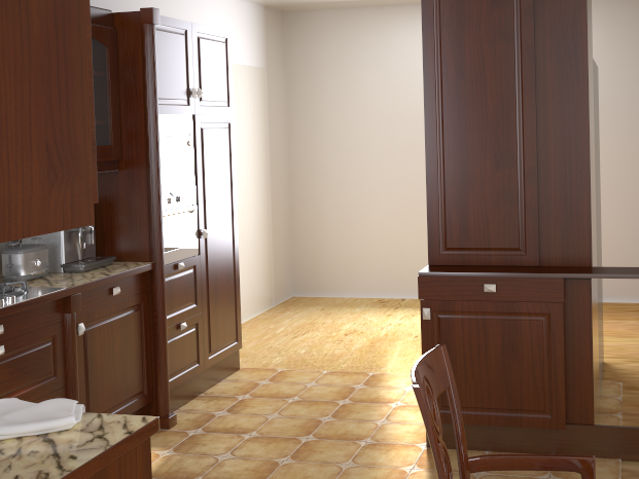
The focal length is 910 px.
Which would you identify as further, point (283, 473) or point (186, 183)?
point (186, 183)

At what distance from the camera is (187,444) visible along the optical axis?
171 inches

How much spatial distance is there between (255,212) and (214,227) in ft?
6.63

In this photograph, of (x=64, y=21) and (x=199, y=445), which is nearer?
(x=64, y=21)

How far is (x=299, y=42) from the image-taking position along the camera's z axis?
771cm

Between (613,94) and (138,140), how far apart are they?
13.4ft

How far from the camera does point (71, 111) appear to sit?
5.83 ft

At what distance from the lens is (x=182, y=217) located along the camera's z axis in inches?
191

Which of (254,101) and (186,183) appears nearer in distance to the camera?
(186,183)

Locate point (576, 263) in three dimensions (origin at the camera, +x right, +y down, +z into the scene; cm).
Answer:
(113, 11, 393)

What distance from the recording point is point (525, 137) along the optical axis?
390cm

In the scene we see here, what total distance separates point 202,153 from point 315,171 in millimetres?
2824

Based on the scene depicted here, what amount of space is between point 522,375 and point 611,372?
1.52 meters

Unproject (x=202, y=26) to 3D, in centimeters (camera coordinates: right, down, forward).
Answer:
(-65, -118, 501)

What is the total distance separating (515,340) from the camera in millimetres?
3868

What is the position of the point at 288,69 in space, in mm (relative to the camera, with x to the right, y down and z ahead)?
(-266, -1463, 7777)

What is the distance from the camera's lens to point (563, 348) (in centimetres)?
381

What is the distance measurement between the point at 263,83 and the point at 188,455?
3843mm

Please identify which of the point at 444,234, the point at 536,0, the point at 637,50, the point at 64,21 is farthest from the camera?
the point at 637,50

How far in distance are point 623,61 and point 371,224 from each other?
2.45m

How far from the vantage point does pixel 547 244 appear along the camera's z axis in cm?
396

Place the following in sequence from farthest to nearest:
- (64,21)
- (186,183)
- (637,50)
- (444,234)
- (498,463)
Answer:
(637,50), (186,183), (444,234), (498,463), (64,21)

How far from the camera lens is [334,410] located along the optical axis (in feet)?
15.5
